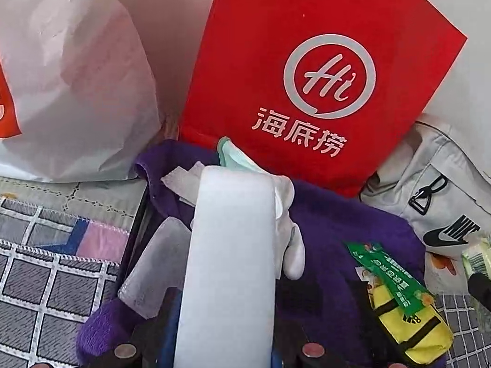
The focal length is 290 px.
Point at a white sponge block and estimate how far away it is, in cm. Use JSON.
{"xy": [229, 273], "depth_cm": 9.0}
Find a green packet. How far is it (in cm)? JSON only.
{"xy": [389, 273], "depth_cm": 27.8}
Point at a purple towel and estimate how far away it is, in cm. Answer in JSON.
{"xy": [335, 226], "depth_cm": 32.2}
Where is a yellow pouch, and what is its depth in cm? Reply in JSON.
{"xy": [407, 320], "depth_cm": 24.2}
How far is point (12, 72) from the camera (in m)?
0.125
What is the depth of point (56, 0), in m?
0.103
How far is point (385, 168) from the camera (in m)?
0.318
